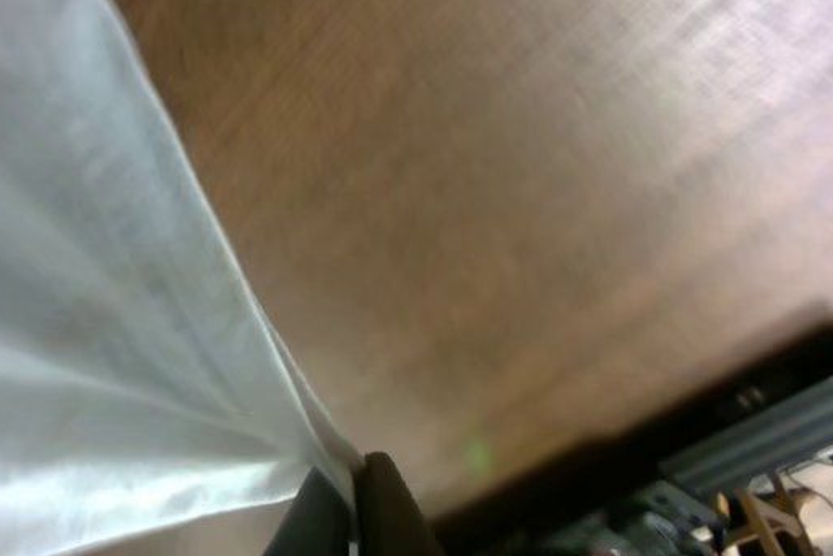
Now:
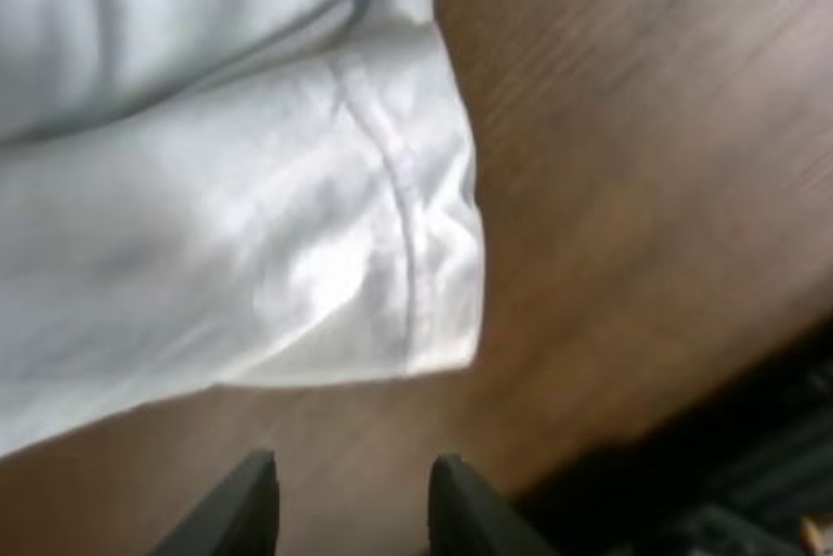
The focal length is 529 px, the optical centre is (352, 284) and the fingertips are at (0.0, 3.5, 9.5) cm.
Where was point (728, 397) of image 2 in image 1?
[682, 407]
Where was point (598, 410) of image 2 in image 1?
[589, 414]
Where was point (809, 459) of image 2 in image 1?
[731, 451]
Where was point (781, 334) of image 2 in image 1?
[725, 367]
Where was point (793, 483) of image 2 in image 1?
[716, 467]
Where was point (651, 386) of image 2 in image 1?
[633, 398]
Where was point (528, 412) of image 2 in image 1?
[537, 416]
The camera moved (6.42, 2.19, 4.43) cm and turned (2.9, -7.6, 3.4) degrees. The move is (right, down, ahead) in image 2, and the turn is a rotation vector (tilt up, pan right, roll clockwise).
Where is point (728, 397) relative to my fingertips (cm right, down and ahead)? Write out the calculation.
Match in image 1: (682, 407)
Lens distortion: small
Without the rotation = (682, 407) rotated by (-2.9, 7.6, -3.4) degrees = (803, 425)
Disparity in x = 803 − 728 = 75 px
Pixels from centre = 803 − 352 = 451 px
Depth = (focal length × move right − pixels from centre × move ahead) ÷ disparity = (529 × 6.42 − 451 × 4.43) ÷ 75 = (3396.18 − 1997.93) ÷ 75 = 1398.25 ÷ 75 = 18.6 cm
Right of the camera ≈ 13.4 cm
Down from the camera ≈ 4.1 cm
Offset = (right, down, depth) − fingertips = (13.4, 4.1, 18.6) − (0.0, 3.5, 9.5) = (13.4, 0.6, 9.1) cm
Between the fingers? no
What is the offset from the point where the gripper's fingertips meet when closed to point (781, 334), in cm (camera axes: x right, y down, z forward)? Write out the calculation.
Match in image 1: (725, 367)
Lens distortion: small
Without the rotation = (725, 367) rotated by (-2.9, 7.6, -3.4) degrees = (852, 379)
Disparity in x = 852 − 781 = 71 px
Pixels from centre = 852 − 352 = 500 px
Depth = (focal length × move right − pixels from centre × move ahead) ÷ disparity = (529 × 6.42 − 500 × 4.43) ÷ 71 = (3396.18 − 2215) ÷ 71 = 1181.18 ÷ 71 = 16.6 cm
Right of the camera ≈ 13.7 cm
Down from the camera ≈ 1.6 cm
Offset = (right, down, depth) − fingertips = (13.7, 1.6, 16.6) − (0.0, 3.5, 9.5) = (13.7, -1.9, 7.1) cm
Between the fingers? no
